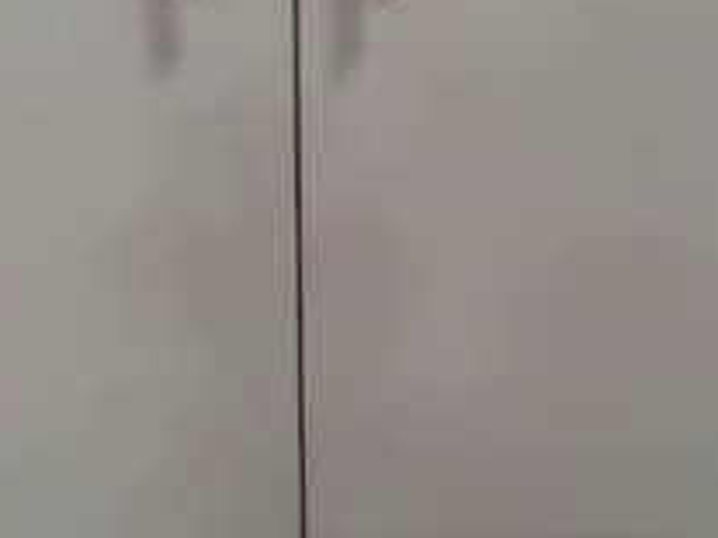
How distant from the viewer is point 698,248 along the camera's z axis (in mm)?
571

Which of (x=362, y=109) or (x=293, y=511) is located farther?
(x=293, y=511)

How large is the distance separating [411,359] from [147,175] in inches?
6.81

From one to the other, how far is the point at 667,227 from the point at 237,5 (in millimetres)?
234

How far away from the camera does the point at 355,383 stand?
0.620 meters

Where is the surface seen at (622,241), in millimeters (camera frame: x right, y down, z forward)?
(129, -12, 568)

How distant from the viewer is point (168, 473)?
0.658 meters

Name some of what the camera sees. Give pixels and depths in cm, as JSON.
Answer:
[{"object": "double cabinet doors", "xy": [300, 230], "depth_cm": 56.6}]

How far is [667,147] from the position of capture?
1.771 feet

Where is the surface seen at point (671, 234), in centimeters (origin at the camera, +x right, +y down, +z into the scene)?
(15.2, -1.6, 56.7)

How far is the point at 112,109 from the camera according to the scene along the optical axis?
20.66 inches

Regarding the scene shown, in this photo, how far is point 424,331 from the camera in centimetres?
60.0

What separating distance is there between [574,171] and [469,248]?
0.063m

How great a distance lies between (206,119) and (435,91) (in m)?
0.106

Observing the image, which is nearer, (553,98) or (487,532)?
(553,98)

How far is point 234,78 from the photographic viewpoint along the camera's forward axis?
51.8cm

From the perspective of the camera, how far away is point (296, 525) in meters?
0.686

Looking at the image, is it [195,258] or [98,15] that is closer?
[98,15]
